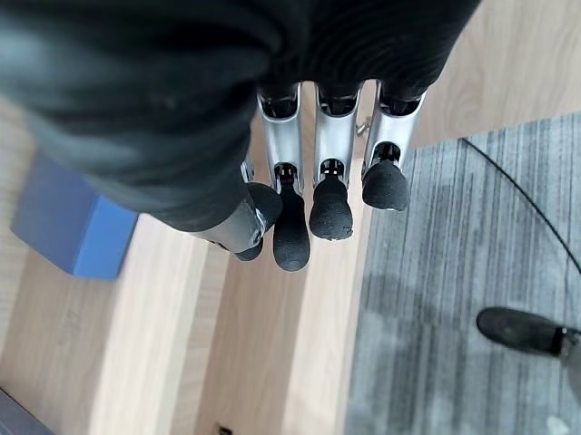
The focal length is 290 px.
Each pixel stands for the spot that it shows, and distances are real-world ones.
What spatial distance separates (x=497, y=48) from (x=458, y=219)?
31.2 centimetres

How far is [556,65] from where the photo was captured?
377 millimetres

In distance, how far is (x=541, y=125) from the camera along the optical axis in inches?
21.21

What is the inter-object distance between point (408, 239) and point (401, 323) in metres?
0.174

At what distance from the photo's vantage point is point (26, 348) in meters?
0.384

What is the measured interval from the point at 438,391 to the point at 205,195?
0.631 meters

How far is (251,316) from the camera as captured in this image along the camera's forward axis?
0.654 meters

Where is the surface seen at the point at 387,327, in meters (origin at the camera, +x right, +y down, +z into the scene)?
(0.228, 0.201, 0.594)

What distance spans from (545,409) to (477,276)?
8.80 inches

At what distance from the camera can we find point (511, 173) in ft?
1.803

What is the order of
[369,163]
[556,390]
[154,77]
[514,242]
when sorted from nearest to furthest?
[154,77]
[369,163]
[556,390]
[514,242]

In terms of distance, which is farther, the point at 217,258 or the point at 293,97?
the point at 217,258

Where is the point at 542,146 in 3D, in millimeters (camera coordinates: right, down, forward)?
(495, -157, 534)

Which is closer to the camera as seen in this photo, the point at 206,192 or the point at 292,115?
the point at 206,192

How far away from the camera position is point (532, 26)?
329 mm

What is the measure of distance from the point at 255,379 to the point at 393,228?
44.4 cm

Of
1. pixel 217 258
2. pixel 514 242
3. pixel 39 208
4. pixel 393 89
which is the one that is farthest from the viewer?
pixel 217 258

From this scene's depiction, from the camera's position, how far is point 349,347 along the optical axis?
575 millimetres

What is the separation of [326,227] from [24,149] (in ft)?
1.524

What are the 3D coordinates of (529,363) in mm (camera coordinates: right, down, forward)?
(417, 220, 470)

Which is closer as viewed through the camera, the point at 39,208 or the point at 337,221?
the point at 337,221

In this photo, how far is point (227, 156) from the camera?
0.204 ft

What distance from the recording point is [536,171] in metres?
0.530
